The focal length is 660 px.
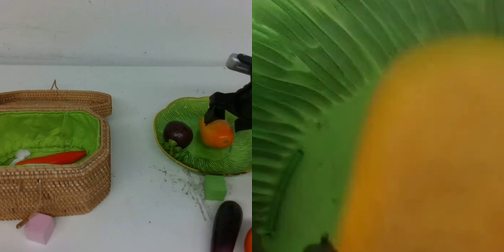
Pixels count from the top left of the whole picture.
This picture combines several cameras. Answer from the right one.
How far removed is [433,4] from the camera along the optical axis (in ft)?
0.66

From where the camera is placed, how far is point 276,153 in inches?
8.10

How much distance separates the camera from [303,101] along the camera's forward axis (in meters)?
0.21

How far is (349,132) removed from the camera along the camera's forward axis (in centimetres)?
20.4

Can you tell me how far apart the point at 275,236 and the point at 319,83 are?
5.0 cm

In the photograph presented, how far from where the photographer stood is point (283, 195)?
205 millimetres

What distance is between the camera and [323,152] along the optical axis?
20.5 centimetres

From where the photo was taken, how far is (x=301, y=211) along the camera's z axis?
204 millimetres

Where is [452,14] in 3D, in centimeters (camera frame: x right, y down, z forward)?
(2.2, -3.3, 20.0)

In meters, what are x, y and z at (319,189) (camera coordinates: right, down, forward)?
(-0.018, 0.020, 0.203)

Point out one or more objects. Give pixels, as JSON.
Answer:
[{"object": "mango", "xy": [491, 210]}]

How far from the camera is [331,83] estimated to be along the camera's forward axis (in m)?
0.21
